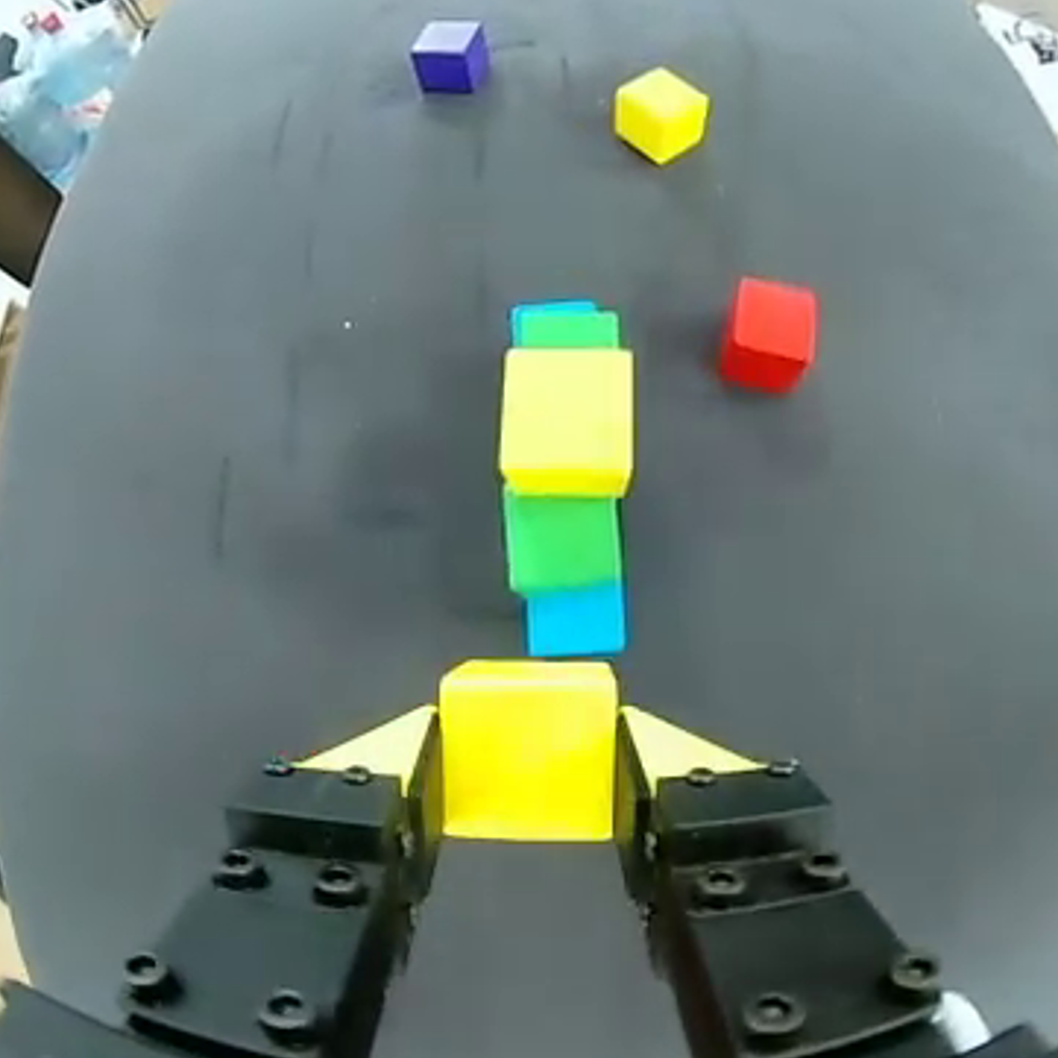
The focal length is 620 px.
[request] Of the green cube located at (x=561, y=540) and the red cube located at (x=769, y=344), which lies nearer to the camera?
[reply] The green cube is closest.
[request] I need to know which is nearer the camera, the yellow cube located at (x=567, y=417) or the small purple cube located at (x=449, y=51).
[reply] The nearer one is the yellow cube.
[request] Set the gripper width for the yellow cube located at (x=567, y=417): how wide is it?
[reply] Approximately 31 millimeters.
